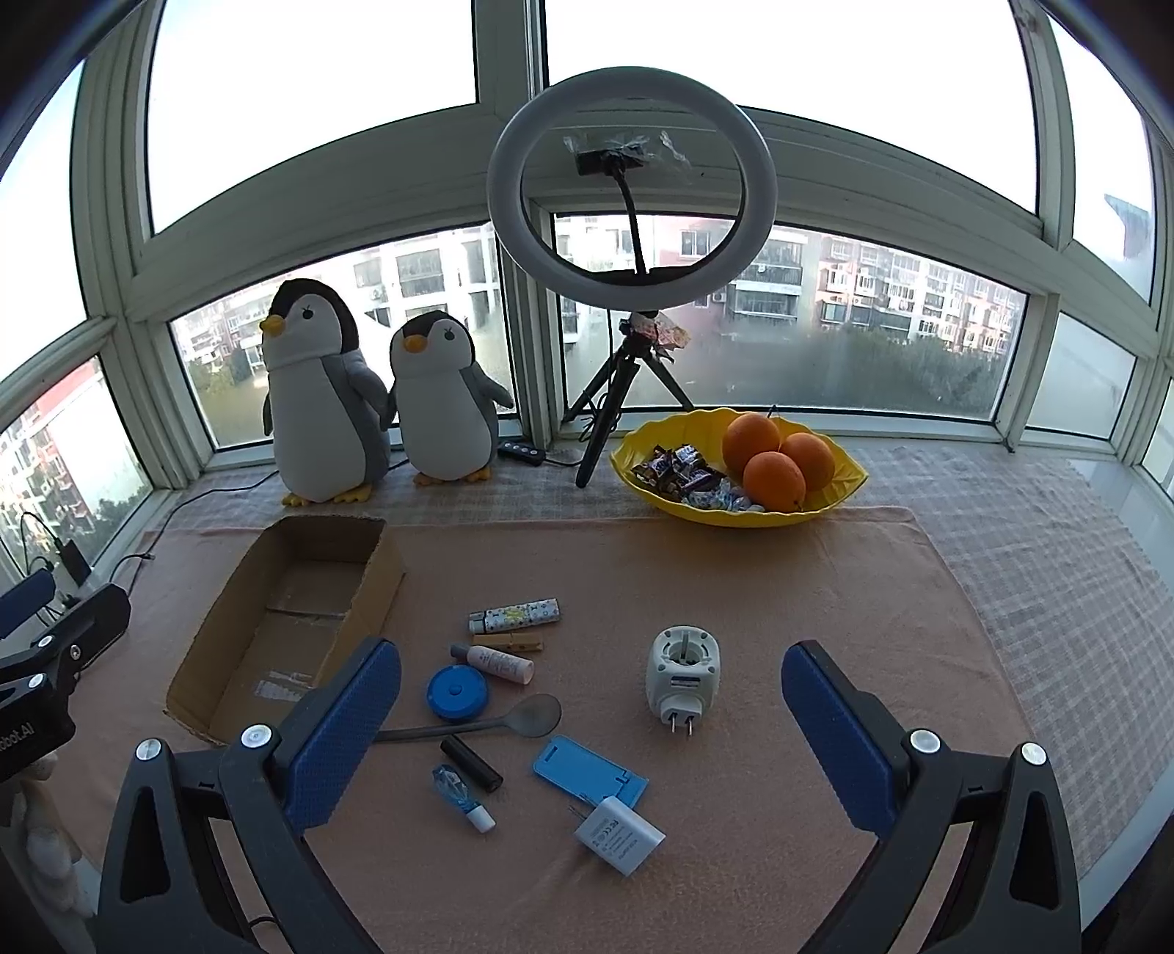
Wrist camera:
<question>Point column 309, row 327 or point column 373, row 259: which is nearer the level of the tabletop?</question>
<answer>Point column 309, row 327 is lower.</answer>
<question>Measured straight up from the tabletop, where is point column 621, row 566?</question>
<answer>It's 0.0 cm up.</answer>
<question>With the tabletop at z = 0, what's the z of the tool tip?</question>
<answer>The tips are 21.1 cm up.</answer>
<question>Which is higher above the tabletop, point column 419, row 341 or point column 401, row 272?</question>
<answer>It's point column 401, row 272.</answer>
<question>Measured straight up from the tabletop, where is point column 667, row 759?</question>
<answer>Its height is 0.0 cm.</answer>
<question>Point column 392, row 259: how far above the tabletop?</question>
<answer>It's 27.7 cm up.</answer>
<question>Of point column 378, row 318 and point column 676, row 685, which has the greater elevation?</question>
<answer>It's point column 378, row 318.</answer>
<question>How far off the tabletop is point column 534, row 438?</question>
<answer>It's 1.9 cm up.</answer>
